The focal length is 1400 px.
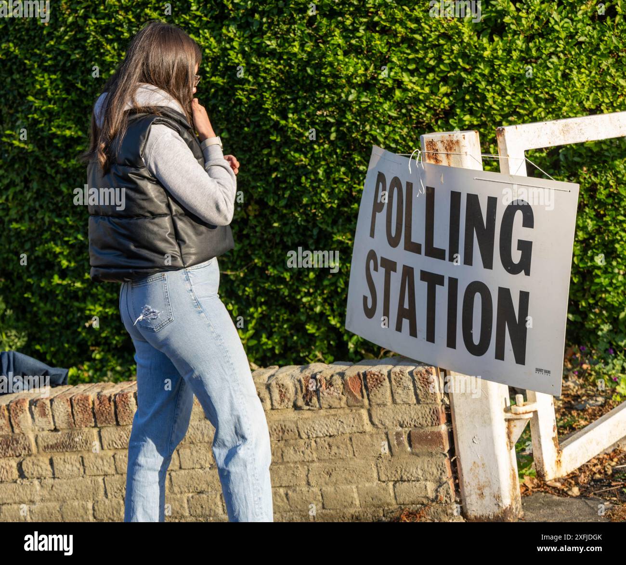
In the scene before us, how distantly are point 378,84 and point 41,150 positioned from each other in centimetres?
241

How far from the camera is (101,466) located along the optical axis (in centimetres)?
691

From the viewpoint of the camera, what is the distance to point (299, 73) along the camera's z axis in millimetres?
7574

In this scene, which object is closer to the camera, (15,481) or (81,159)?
(81,159)

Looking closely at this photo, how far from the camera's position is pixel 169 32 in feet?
16.1

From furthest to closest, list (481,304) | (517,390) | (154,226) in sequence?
1. (517,390)
2. (481,304)
3. (154,226)

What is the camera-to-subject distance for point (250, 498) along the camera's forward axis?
4746 millimetres

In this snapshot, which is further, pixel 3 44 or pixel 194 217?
pixel 3 44

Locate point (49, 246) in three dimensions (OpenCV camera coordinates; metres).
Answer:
(-1.62, -0.22, 8.62)

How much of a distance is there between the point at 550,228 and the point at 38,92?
417 cm

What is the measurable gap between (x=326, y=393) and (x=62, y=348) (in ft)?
10.2

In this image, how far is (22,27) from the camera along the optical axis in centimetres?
857

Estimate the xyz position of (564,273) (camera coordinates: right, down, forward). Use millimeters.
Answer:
(966, -34, 5391)

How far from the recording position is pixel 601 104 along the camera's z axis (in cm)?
732

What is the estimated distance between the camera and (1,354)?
25.9 feet

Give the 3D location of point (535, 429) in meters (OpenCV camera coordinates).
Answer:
(0.99, 0.65, 6.23)

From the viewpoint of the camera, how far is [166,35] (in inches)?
193

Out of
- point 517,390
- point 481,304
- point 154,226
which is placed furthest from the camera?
point 517,390

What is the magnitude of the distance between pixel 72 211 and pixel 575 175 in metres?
3.09

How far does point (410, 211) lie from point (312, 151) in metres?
1.80

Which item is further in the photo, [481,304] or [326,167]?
[326,167]

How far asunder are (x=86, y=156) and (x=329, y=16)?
290cm

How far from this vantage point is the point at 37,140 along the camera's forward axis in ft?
28.6
